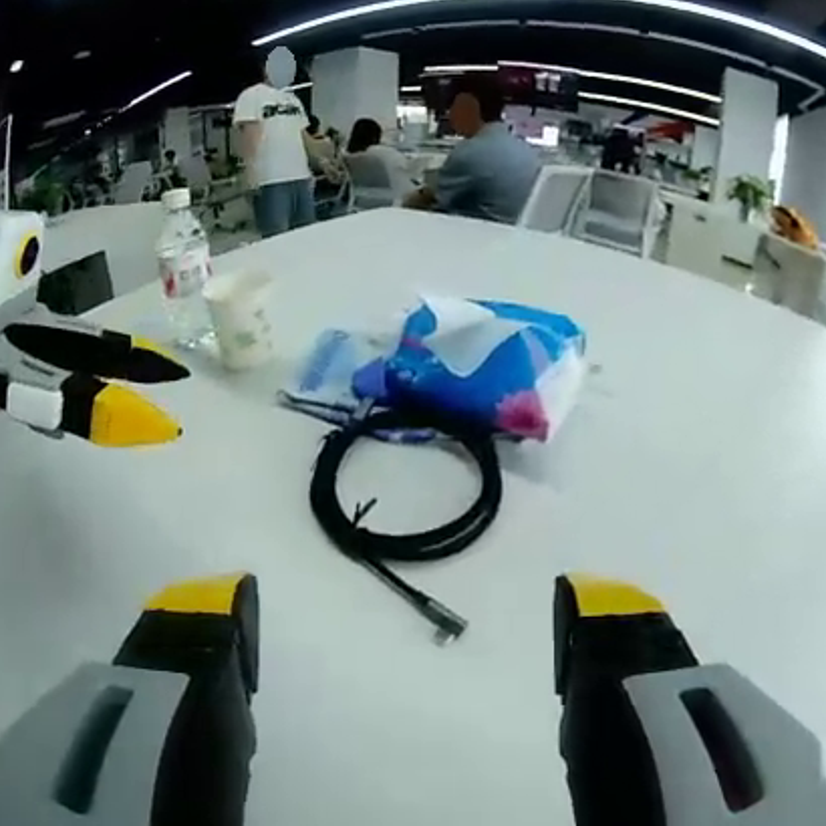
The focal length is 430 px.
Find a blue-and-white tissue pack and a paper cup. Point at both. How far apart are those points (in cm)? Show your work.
Blue-and-white tissue pack: pixel (500, 363), depth ≈ 27.6 cm
Paper cup: pixel (248, 297), depth ≈ 35.8 cm
Gap across the image ≈ 21.0 cm
Depth gap = 35.8 − 27.6 = 8.2 cm
Distance = √(gap across the image² + depth gap²) = √(21.0² + 8.2²) = 22.5 cm
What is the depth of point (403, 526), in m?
0.252
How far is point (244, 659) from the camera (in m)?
0.075
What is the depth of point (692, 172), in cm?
386.1
